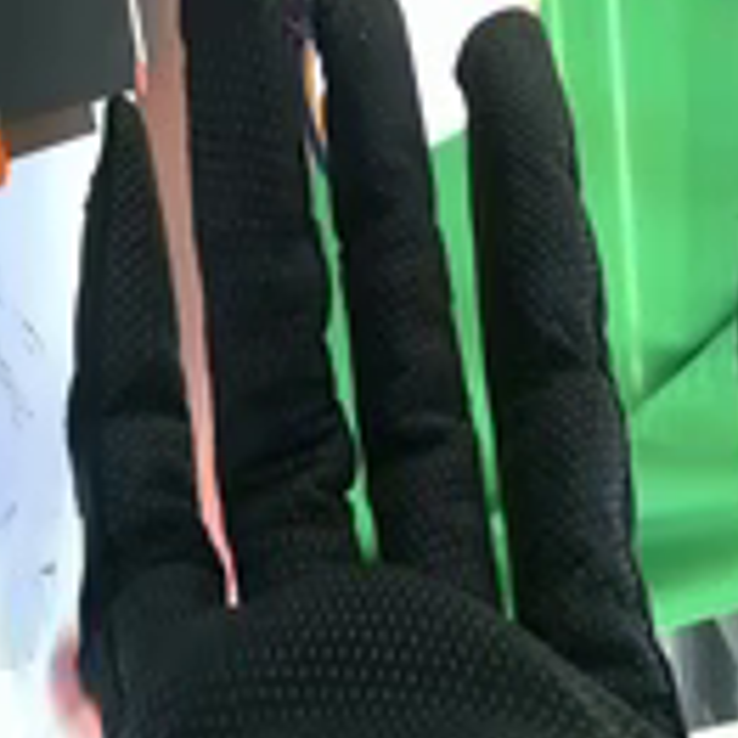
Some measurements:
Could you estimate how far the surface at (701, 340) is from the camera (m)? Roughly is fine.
About 1.5 m from the camera.
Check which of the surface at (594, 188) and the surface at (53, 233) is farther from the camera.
The surface at (594, 188) is further.
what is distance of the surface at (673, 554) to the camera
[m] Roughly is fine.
Looks like 1.6 m.
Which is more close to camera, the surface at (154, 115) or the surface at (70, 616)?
The closer one is the surface at (70, 616).
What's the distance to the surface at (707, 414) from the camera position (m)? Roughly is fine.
Looks like 1.5 m.
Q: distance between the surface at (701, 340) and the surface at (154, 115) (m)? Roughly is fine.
About 1.4 m, straight-line.
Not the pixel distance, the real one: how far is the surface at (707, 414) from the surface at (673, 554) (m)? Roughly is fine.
0.2 m
